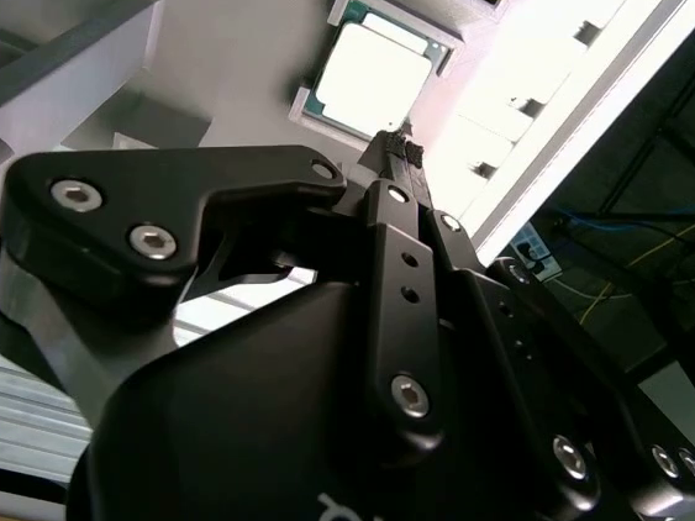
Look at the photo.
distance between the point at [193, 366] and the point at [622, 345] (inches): 68.9
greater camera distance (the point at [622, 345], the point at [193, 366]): point at [622, 345]
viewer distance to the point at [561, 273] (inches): 53.8
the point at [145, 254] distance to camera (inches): 2.8
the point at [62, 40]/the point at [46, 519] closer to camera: point at [62, 40]
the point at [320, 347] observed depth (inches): 3.1
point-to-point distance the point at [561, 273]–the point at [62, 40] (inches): 55.1
